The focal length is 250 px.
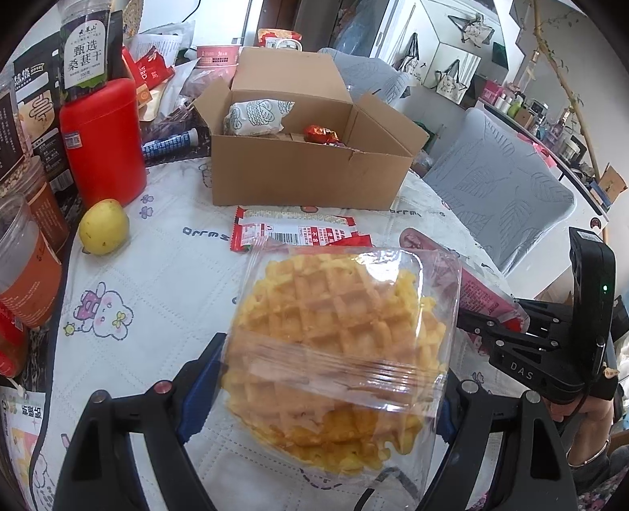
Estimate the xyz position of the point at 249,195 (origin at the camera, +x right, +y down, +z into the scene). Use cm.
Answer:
(-7.2, -6.7, 26.3)

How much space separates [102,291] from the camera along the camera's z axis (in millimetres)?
164

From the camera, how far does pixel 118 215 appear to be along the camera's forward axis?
0.597ft

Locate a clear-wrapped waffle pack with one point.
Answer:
(339, 342)

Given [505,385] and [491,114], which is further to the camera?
[491,114]

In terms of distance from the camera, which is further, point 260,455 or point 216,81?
point 216,81

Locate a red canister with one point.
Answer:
[103,141]

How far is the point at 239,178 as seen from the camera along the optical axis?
9.56 inches

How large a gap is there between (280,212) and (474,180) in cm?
62.3

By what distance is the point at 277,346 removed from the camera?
3.01 inches

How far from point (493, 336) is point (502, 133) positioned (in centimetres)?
73.7

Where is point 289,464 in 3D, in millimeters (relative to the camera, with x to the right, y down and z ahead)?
(-17, 141, 122)

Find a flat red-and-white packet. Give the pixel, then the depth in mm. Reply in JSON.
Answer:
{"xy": [298, 234], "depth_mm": 252}

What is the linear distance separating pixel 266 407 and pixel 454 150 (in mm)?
809

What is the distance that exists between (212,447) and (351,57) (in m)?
1.037

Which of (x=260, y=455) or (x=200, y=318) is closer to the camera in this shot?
(x=260, y=455)

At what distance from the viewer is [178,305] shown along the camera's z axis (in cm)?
18.0

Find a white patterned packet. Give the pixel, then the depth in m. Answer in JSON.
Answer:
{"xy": [254, 113], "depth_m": 0.282}

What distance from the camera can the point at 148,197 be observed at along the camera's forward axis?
25.1 centimetres

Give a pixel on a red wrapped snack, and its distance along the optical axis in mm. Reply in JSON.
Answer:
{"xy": [321, 135], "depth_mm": 403}

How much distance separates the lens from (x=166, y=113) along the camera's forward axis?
0.308m

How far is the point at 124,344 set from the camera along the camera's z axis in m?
0.145

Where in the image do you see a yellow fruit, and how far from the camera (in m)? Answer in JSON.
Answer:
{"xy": [103, 226], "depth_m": 0.167}
